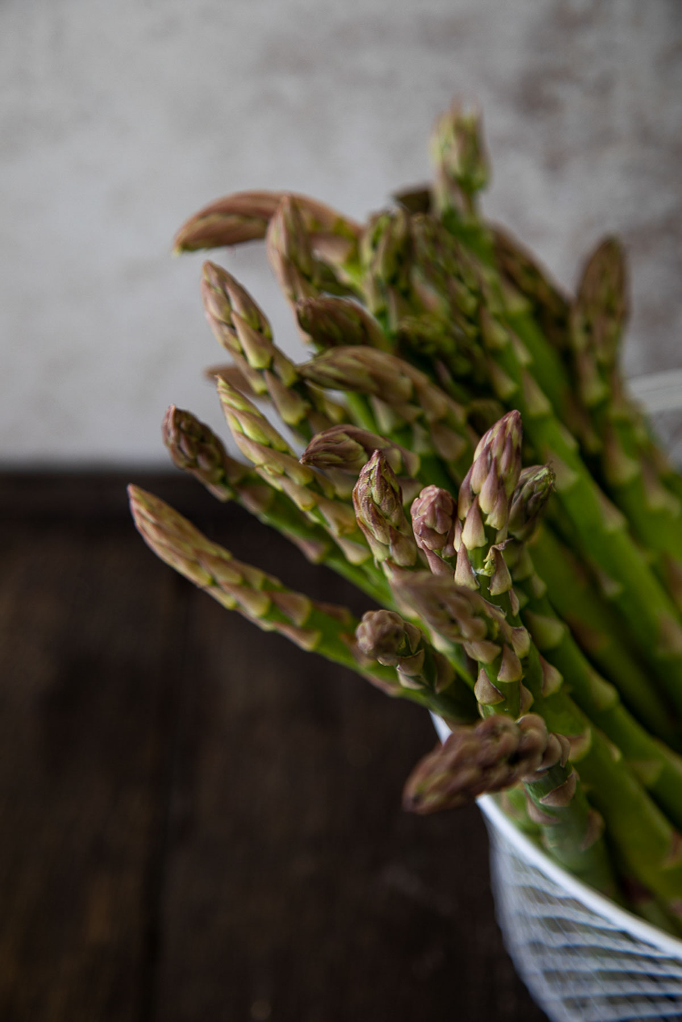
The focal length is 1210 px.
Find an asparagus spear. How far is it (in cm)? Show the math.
Location: (263, 596)
Endpoints: (131, 510), (468, 718)
Span in pixels = sqrt((468 - 131)^2 + (718 - 510)^2) = 396 px
True span: about 9.8 cm
Distance = focal length * true span / span in pixels = 1210 * 9.8 / 396 = 29.9 cm
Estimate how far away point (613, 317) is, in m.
0.356
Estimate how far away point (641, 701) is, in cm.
32.3
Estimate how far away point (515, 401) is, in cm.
32.2
